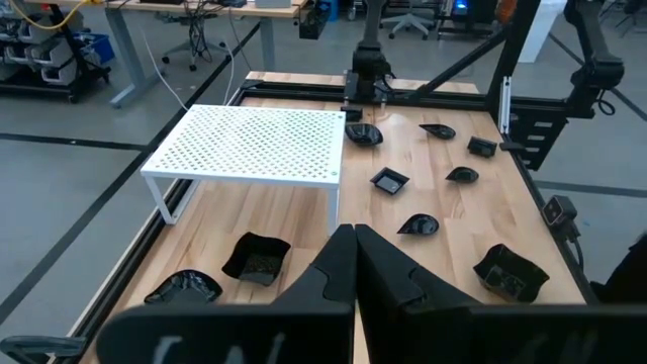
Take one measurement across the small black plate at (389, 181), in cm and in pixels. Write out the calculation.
Real size ≈ 5.9 cm
Opposite edges: (377, 175), (402, 187)
Apparent size = √((402 - 377)² + (187 - 175)²) = 28 px
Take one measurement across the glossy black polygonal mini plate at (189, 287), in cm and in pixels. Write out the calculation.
Real size ≈ 9.2 cm
Opposite edges: (158, 287), (220, 287)
Apparent size = 220 - 158 = 62 px
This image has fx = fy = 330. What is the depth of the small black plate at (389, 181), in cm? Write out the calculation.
Distance from the camera = focal length · real size / apparent size = 330 · 5.9 / 28 = 69.5 cm
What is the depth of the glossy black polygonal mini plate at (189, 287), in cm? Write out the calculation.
Distance from the camera = focal length · real size / apparent size = 330 · 9.2 / 62 = 49.0 cm
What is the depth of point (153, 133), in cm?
232.3
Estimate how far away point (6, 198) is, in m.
1.82
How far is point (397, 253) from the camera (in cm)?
8.1
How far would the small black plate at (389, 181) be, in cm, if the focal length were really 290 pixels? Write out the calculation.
Distance from the camera = focal length · real size / apparent size = 290 · 5.9 / 28 = 61.1 cm
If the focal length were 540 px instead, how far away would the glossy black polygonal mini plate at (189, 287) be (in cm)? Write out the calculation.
Distance from the camera = focal length · real size / apparent size = 540 · 9.2 / 62 = 80.1 cm
